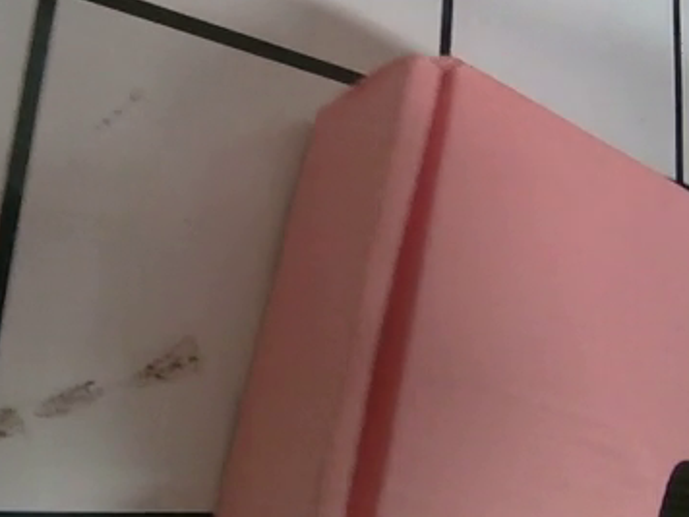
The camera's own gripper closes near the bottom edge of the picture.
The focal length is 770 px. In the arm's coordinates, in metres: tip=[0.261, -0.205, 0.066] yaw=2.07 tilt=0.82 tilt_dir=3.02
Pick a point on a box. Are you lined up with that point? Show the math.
Box: pixel (537, 405)
Going straight down, the gripper lands at: (124, 445)
Gap right in the image ≈ 0.062 m
Gap up in the image ≈ 0.007 m
Image right, in the arm's axes = (cos(yaw), sin(yaw)) = (cos(2.07), sin(2.07)) = (-0.479, 0.878)
Image up, in the arm's axes = (-sin(yaw), cos(yaw)) = (-0.878, -0.479)
Move = gap right × image right + gap up × image up = 0.062 × (-0.479, 0.878) + 0.007 × (-0.878, -0.479) = (-0.036, 0.051) m
Goal = tip + move = (0.261, -0.205) + (-0.036, 0.051) = (0.225, -0.154) m
Distance to move = √((-0.036)² + 0.051²) = 0.062 m
Lined up (within 0.02 m)? 0.062 ≥ 0.02, so no
